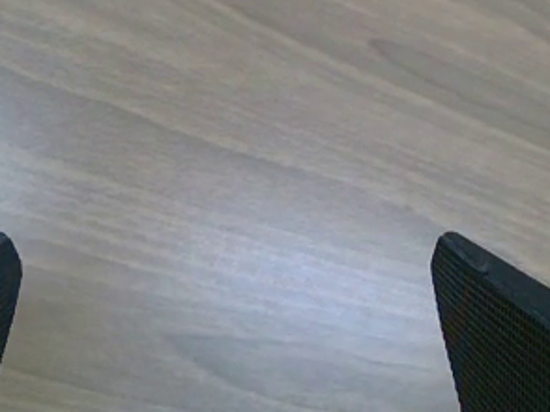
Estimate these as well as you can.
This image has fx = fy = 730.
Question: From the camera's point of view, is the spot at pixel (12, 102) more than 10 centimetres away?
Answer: Yes.

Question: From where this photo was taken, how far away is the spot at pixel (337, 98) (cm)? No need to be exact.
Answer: 32 centimetres.

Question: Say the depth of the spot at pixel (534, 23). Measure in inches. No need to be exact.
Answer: 14 inches.

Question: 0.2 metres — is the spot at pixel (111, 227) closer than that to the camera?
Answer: No.

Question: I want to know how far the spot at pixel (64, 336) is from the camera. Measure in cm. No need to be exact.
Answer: 27 centimetres.

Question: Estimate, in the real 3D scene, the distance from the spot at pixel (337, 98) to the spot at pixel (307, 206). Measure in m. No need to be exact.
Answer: 0.05 metres.

